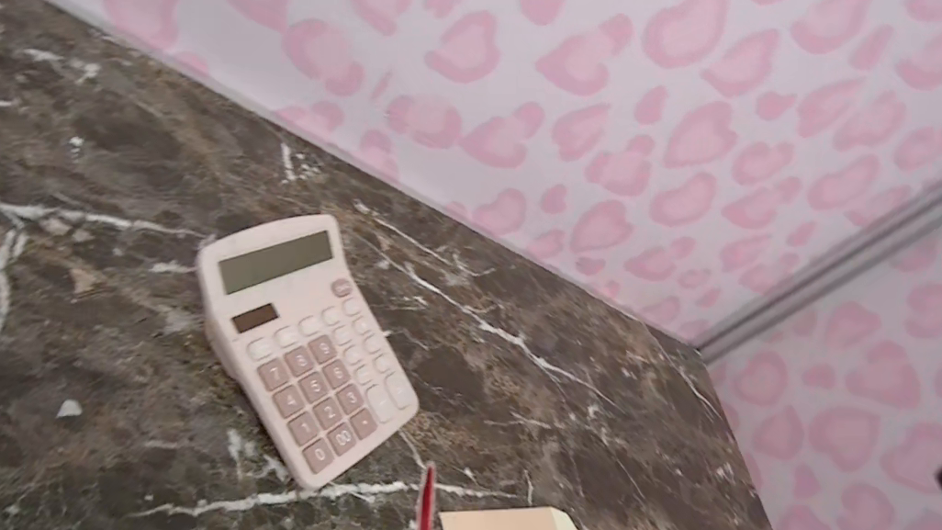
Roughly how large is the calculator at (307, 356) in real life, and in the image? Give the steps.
Real size ≈ 14.7 cm
Edge pixels: (248, 229), (356, 462)
Size in pixels = √((356 − 248)² + (462 − 229)²) = 257 px
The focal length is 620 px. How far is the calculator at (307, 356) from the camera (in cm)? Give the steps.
Depth = focal length × real size / size in pixels = 620 × 14.7 / 257 = 35.5 cm
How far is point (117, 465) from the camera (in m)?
0.302
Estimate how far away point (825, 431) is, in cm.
75.0
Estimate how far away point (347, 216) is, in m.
0.515
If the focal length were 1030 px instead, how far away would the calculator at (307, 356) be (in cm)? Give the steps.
Depth = focal length × real size / size in pixels = 1030 × 14.7 / 257 = 58.9 cm
